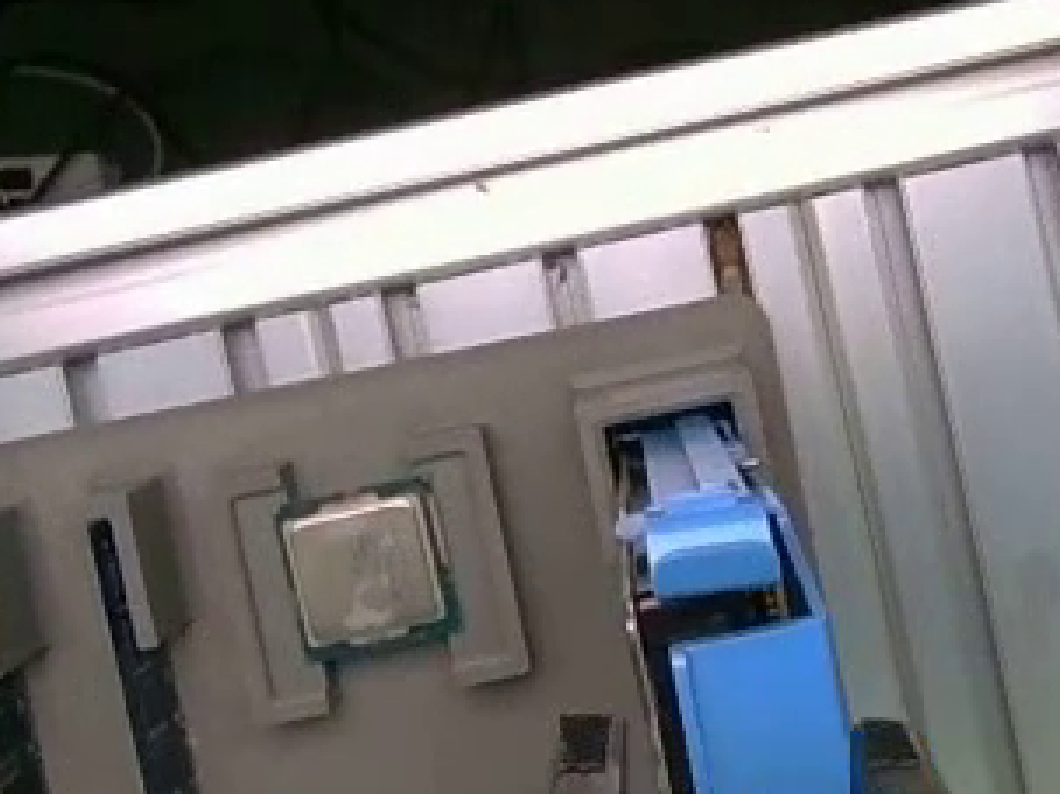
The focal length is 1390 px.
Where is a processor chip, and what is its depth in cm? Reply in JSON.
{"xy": [358, 550], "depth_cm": 31.6}
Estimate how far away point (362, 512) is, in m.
0.315
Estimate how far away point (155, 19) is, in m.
1.157
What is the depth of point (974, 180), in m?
0.337
